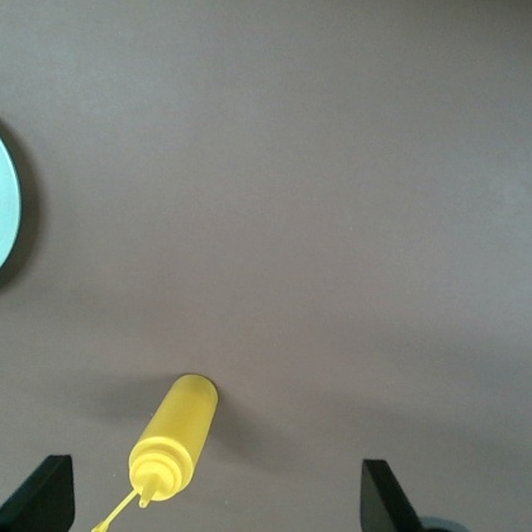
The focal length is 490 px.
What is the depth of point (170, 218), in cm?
45.8
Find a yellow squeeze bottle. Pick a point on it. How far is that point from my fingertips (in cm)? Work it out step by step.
Where the fingertips would meet: at (221, 469), depth ~ 16.4 cm
Yellow squeeze bottle: at (165, 456), depth ~ 34.3 cm
Ahead = object depth - fingertip depth = 34.3 - 16.4 = 17.9 cm
Right of the fingertips ~ -5.1 cm
Down from the fingertips ~ 5.7 cm
Distance = sqrt(ahead**2 + right**2 + down**2) = sqrt(17.9**2 + (-5.1)**2 + 5.7**2) = 19.5 cm
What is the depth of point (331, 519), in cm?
50.0
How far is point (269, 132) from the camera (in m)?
0.436
